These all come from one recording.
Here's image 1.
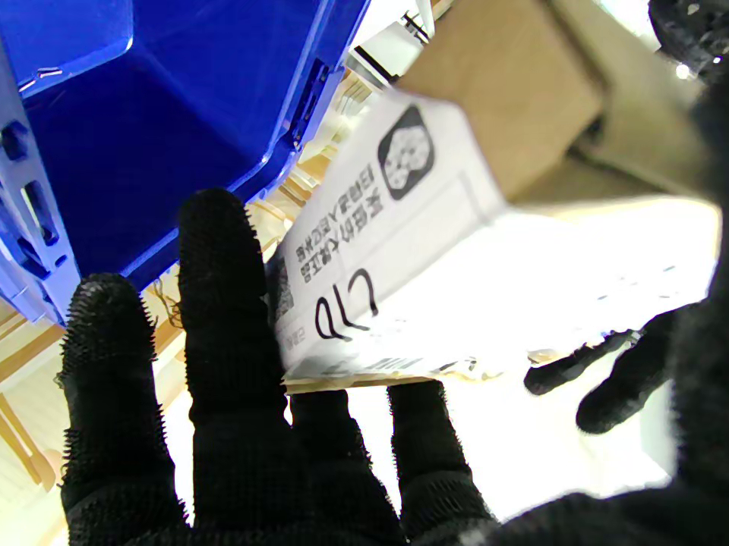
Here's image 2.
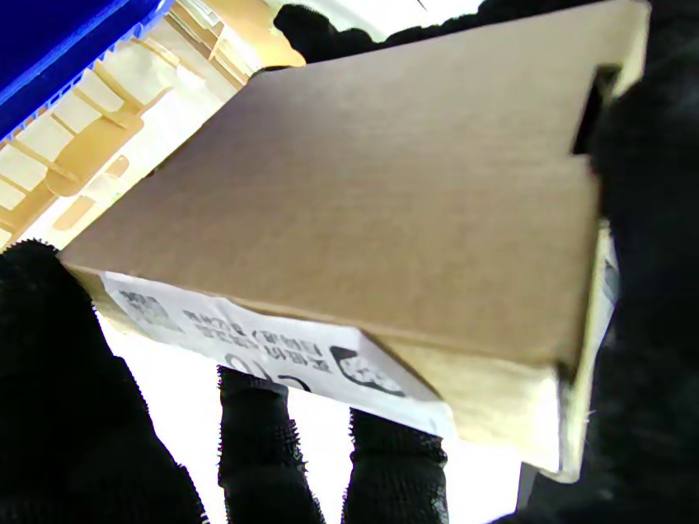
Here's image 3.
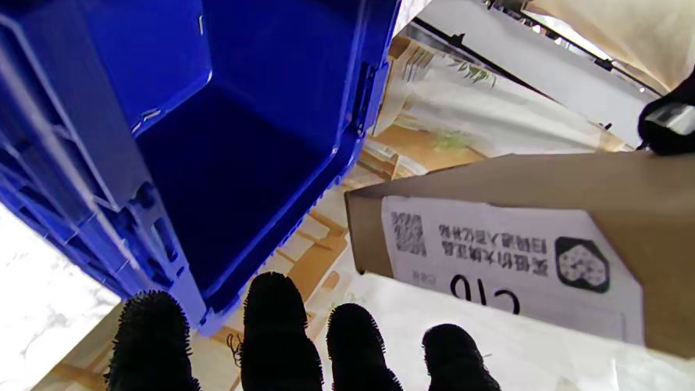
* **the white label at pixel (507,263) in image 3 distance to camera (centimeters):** 11.3
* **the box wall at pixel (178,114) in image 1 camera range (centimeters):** 30.6
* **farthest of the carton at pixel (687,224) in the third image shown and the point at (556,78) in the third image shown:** point at (556,78) in the third image shown
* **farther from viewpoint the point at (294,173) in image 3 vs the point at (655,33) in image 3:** point at (655,33) in image 3
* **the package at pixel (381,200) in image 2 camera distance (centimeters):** 7.9
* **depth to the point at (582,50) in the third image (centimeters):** 211.9
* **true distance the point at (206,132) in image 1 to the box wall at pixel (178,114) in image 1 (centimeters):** 2.4
